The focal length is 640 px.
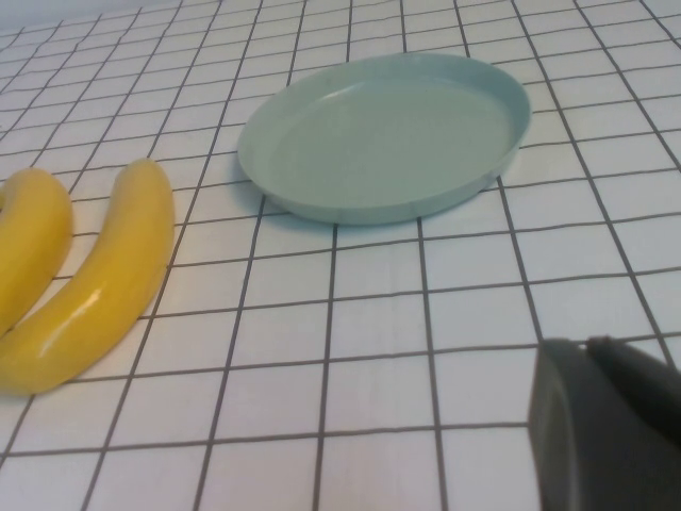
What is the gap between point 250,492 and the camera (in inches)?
11.03

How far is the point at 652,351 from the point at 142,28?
0.723m

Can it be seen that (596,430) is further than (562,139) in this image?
No

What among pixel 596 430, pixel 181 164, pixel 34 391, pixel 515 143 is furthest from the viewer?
pixel 181 164

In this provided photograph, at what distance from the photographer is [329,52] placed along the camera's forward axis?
64.3cm

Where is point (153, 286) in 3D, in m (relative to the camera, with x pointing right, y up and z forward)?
(-0.109, -0.010, 0.384)

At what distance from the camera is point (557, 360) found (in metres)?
0.107

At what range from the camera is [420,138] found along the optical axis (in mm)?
477

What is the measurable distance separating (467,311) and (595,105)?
23.1 cm

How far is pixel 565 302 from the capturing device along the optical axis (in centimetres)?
33.2

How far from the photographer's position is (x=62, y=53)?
0.784 metres

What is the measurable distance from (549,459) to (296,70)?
56.7 cm

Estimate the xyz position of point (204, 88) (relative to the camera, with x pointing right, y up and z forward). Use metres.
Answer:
(-0.129, 0.175, 0.628)

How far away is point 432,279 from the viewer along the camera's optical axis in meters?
0.363

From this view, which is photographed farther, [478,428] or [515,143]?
[515,143]

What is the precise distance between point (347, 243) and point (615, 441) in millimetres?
325

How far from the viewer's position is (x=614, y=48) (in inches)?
21.29

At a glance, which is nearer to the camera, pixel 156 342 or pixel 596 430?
pixel 596 430

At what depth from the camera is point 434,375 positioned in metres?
0.311

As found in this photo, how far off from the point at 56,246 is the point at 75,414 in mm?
144

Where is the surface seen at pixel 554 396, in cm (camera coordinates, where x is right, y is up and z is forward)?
(3.5, -2.1, 10.6)

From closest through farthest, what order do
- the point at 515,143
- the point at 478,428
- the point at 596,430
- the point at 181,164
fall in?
1. the point at 596,430
2. the point at 478,428
3. the point at 515,143
4. the point at 181,164

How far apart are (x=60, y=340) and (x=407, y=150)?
26.6cm
